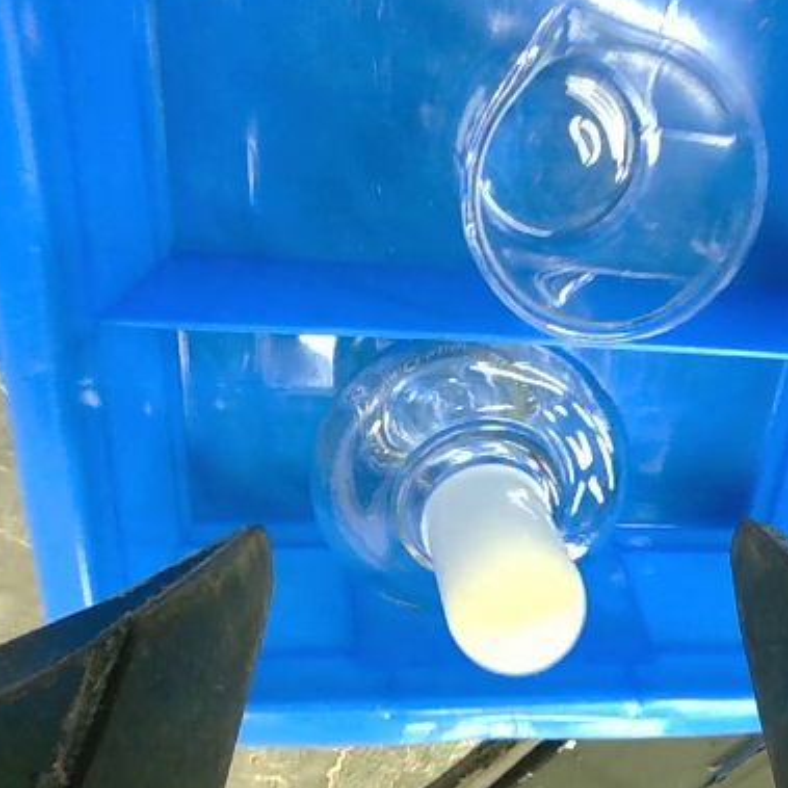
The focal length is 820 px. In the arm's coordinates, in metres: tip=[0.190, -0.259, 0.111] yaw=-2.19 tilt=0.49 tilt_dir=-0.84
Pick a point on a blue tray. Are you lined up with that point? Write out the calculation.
Blue tray: pixel (211, 125)
Where the gripper would land: (497, 523)
Error right in the picture ≈ -0.062 m
Error up in the picture ≈ 0.069 m
Picture right, in the arm's axes = (cos(yaw), sin(yaw)) = (cos(-2.19), sin(-2.19)) = (-0.580, -0.814)
Picture up, in the arm's axes = (-sin(yaw), cos(yaw)) = (0.814, -0.580)
Move = error right * picture right + error up * picture up = -0.062 * (-0.580, -0.814) + 0.069 * (0.814, -0.580) = (0.092, 0.010) m
Target = tip + move = (0.190, -0.259) + (0.092, 0.010) = (0.282, -0.249) m
Length of the move = sqrt(0.092^2 + 0.010^2) = 0.093 m
Lined up (within 0.02 m)? 0.093 >= 0.02, so no
